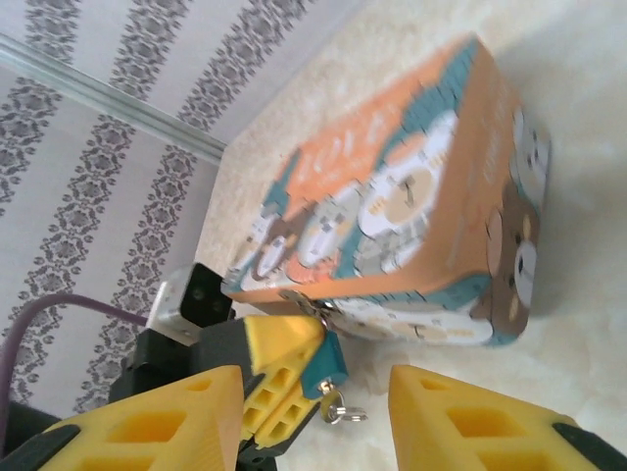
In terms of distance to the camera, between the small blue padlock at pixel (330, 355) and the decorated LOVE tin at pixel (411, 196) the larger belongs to the small blue padlock.
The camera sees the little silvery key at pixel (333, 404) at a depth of 192 millimetres.
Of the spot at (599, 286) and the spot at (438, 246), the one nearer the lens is the spot at (438, 246).
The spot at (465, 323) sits 156 millimetres from the camera.
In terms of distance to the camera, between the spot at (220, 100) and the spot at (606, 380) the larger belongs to the spot at (220, 100).
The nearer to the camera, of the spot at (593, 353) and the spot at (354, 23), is the spot at (593, 353).
